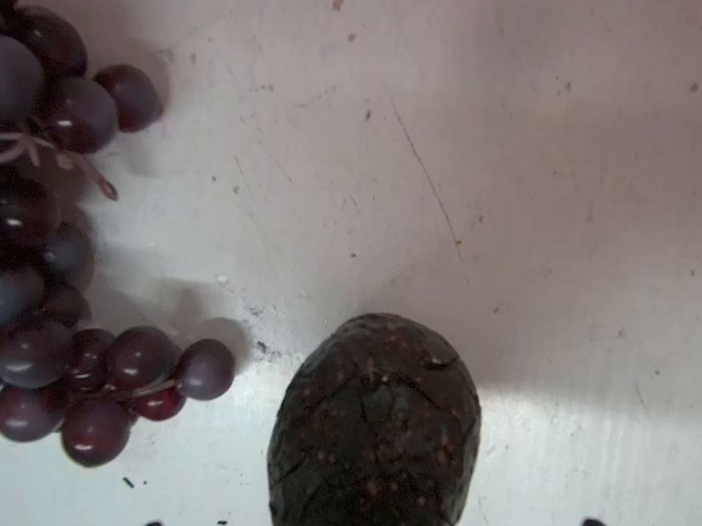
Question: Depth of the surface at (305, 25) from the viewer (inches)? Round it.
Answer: 6 inches.

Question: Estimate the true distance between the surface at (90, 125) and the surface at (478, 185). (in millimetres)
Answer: About 106 millimetres.

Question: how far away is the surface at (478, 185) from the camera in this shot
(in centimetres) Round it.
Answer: The depth is 14 centimetres.

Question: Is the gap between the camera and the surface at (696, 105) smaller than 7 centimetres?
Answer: no

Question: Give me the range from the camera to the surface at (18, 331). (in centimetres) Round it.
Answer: 13 centimetres.

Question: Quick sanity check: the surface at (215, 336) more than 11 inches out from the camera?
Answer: no

